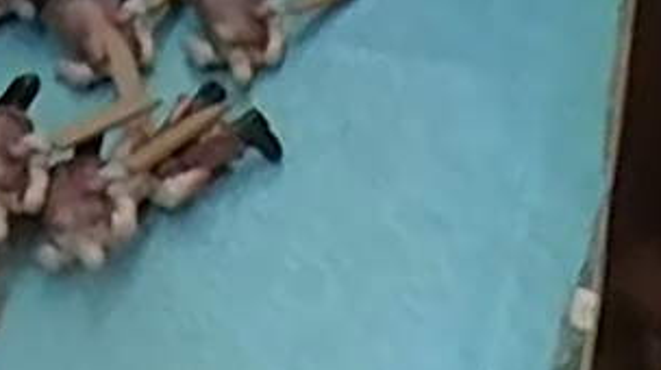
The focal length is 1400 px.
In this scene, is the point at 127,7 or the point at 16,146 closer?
the point at 16,146

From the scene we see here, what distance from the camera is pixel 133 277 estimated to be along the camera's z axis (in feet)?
1.449

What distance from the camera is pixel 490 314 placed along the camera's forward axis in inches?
17.00

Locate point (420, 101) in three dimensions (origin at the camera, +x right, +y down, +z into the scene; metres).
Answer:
(0.032, -0.030, 0.503)

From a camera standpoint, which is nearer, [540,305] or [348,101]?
[540,305]

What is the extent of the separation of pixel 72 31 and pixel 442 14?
0.143 m

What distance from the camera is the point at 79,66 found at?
50.3 centimetres

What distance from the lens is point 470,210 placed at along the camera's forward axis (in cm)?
46.2

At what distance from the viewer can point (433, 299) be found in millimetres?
436

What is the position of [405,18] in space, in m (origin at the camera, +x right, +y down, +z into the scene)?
(0.029, -0.064, 0.540)

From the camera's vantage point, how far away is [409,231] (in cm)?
45.6

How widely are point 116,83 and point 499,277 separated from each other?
15.2 centimetres

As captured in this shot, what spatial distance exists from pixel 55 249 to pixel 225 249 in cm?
5.7

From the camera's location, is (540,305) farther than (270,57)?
No

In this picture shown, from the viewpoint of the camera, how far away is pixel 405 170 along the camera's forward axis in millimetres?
476

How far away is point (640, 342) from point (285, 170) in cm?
23.1

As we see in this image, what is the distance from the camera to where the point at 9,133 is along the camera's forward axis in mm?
441

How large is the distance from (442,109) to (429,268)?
7.9 cm

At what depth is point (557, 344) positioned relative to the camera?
16.67 inches

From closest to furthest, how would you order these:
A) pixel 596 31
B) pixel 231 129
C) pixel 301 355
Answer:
pixel 301 355 < pixel 231 129 < pixel 596 31

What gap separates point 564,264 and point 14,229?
17.3 centimetres

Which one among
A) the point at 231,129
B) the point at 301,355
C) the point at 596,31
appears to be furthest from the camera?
the point at 596,31

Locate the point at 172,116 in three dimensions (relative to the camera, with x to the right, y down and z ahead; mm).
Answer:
(-53, -23, 468)
